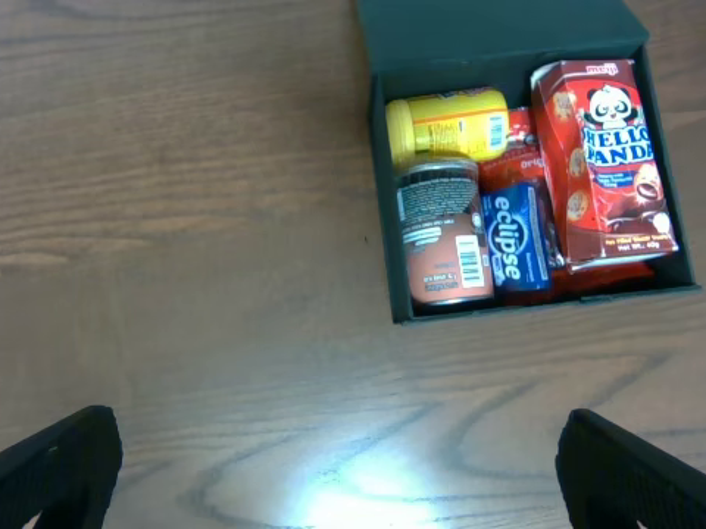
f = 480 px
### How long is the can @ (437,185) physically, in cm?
It comes to about 10.3 centimetres.

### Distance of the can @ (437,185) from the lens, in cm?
Looks like 33.9 centimetres.

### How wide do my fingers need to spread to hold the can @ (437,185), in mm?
I'd put it at 58 millimetres.

